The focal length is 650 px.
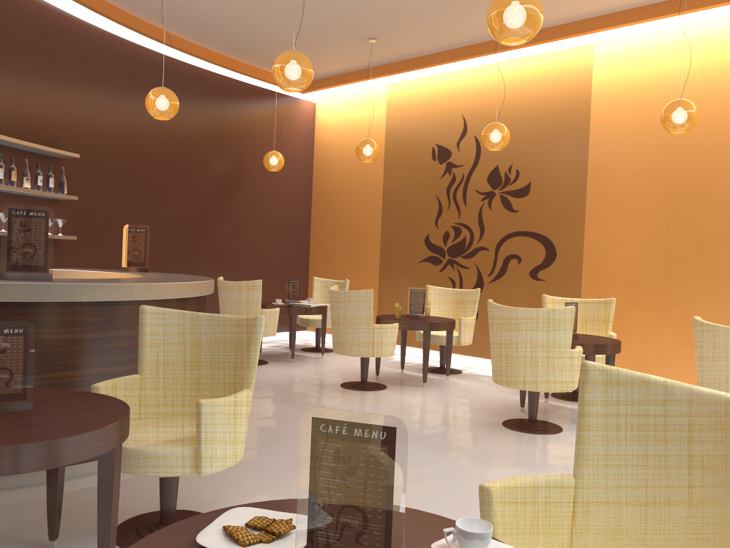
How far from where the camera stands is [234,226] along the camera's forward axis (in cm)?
941

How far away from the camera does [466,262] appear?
8543 mm

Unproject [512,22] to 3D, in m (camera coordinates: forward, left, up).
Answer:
(3.38, -0.76, 1.31)

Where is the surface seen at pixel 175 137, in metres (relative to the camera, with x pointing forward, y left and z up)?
(8.49, 2.48, 1.79)

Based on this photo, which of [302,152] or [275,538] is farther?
[302,152]

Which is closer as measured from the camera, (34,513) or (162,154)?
(34,513)

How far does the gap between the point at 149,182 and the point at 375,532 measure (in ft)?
25.2

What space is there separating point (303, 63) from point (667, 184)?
4.31 metres

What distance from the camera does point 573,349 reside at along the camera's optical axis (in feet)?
16.4

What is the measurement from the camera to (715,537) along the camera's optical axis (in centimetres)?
166

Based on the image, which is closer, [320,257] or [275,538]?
[275,538]

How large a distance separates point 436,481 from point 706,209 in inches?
178

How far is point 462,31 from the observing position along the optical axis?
7.58 m

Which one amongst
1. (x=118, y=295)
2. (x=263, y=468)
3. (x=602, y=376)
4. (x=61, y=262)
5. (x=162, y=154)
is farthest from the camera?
(x=162, y=154)

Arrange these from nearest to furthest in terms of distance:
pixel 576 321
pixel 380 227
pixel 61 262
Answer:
pixel 576 321 → pixel 61 262 → pixel 380 227

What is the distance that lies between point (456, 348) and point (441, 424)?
11.4 feet

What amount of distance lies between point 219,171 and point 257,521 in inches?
321

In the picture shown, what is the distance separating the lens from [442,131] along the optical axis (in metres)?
8.83

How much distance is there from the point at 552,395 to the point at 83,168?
5630 mm

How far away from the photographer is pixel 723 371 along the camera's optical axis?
4.04 m

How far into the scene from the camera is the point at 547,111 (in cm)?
780

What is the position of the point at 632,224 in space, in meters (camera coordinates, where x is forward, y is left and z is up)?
(7.10, -2.92, 0.54)

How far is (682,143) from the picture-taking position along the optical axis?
6773 millimetres
